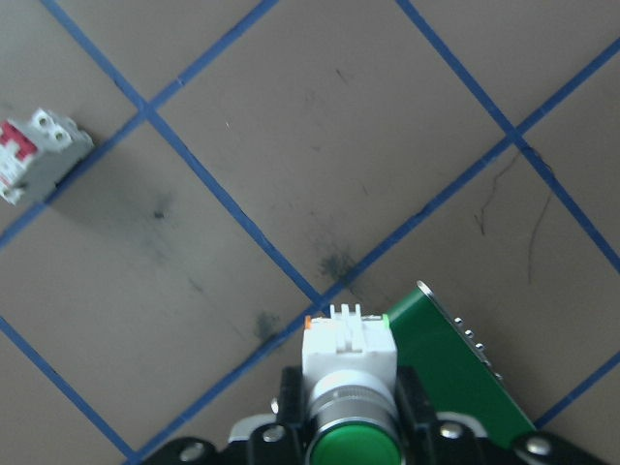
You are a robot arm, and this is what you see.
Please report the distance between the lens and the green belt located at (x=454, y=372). Somewhere near 0.366 metres.
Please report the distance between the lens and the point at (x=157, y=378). Somewhere near 0.432 metres.
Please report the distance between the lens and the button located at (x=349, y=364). Somewhere near 0.141 metres.
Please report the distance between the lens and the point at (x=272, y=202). Somewhere near 0.420 metres.
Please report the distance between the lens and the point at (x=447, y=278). Somewhere near 0.431 metres.
